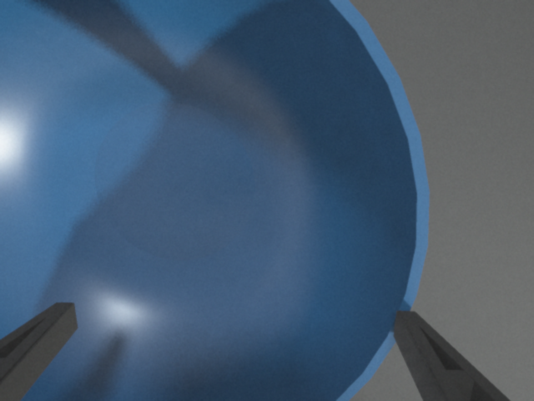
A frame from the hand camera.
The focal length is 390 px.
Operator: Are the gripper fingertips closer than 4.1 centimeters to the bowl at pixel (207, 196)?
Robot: No.
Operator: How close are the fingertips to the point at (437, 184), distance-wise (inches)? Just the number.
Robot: 3.9
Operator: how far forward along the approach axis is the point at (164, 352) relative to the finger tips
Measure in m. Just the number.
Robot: 0.041
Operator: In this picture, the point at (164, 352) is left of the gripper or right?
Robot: left
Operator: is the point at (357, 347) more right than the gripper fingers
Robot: Yes.
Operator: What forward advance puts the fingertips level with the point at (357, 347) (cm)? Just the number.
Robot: 0.9
